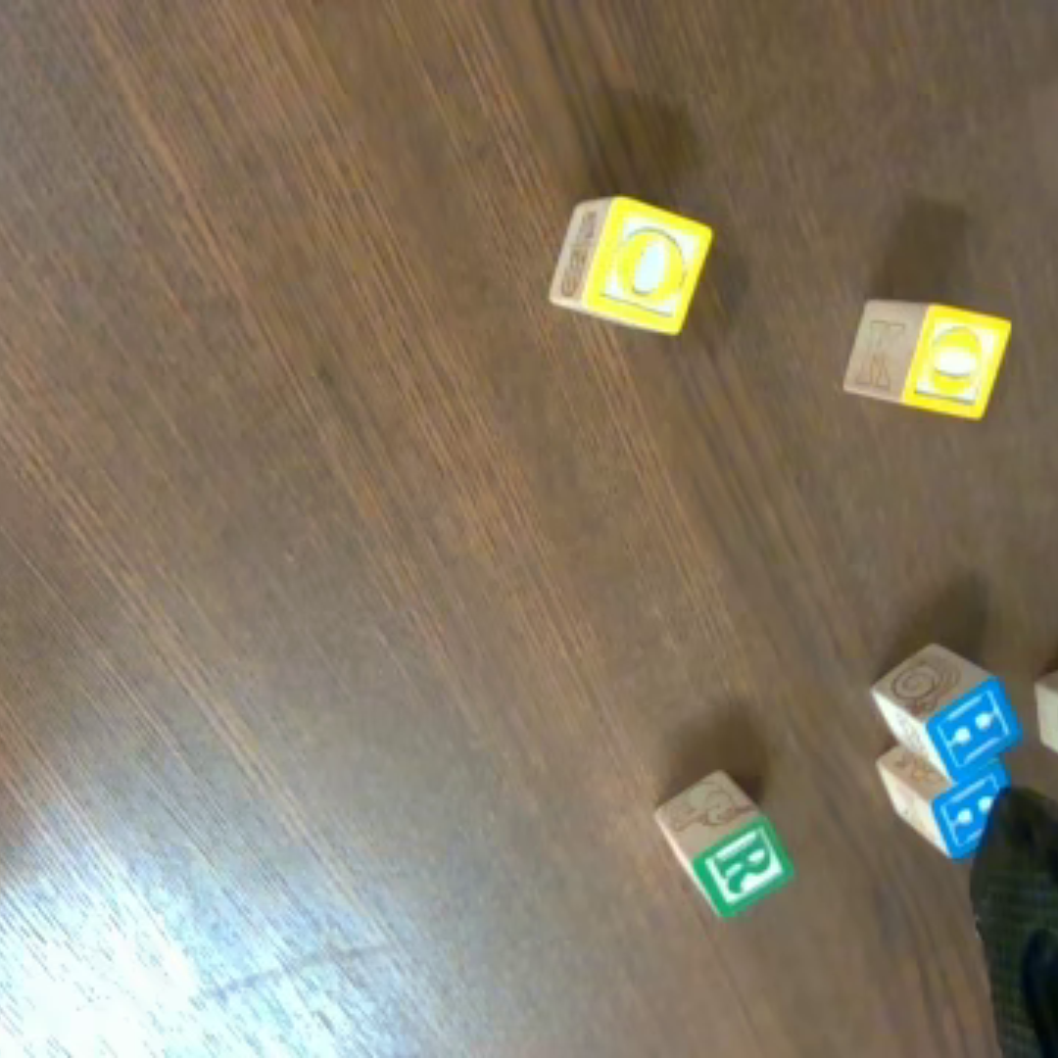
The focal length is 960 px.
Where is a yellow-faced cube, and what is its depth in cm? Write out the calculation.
Position in the image: (633, 254)
Endpoints: (566, 244), (696, 281)
Span in pixels = √((696 - 566)² + (281 - 244)²) = 135 px
Physical span ≈ 3.8 cm
Depth = focal length × physical span / span in pixels = 960 × 3.8 / 135 = 27.0 cm
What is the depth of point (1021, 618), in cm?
35.6
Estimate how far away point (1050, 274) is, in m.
0.320
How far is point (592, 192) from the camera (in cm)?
28.1
